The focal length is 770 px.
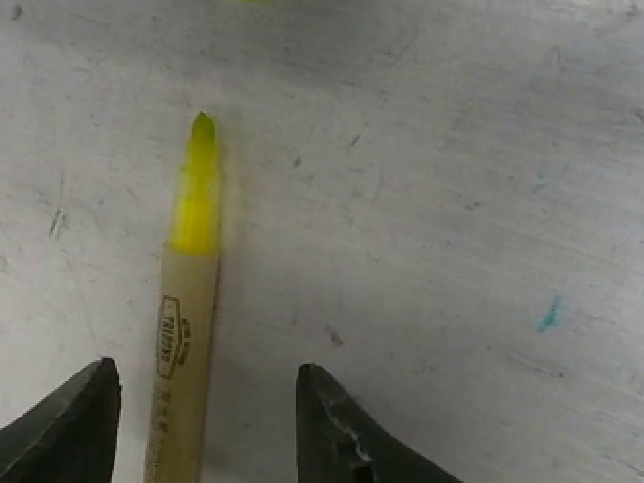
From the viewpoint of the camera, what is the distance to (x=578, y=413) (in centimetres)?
13.8

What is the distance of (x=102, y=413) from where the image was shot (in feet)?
0.433

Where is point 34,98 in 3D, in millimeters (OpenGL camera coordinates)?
(-62, 31, -161)

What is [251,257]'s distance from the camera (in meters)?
0.152

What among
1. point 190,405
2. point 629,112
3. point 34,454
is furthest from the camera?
point 190,405

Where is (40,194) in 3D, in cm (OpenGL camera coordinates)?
(-6.2, 1.0, -16.5)

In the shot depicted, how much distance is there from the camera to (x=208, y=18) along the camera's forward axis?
0.146m

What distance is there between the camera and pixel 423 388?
0.477 feet

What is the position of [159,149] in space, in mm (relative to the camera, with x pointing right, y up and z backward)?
(-33, 18, -154)

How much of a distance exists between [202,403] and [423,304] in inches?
2.04

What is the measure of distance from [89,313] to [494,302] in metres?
0.087

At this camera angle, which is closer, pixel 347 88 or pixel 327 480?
pixel 327 480

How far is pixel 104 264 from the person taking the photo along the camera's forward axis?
0.534 feet

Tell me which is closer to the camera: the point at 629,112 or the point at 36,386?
the point at 629,112

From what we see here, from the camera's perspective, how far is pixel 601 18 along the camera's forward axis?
4.98 inches

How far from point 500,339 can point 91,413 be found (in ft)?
0.238

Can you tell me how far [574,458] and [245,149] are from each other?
0.083 metres

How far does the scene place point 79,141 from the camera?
15.9 centimetres

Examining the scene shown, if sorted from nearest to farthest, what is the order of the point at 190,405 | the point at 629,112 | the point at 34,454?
1. the point at 34,454
2. the point at 629,112
3. the point at 190,405

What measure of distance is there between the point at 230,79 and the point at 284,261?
3.6 cm

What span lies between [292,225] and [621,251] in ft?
0.188

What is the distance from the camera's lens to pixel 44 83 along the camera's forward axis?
0.160 meters

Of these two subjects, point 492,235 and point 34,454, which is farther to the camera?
point 492,235
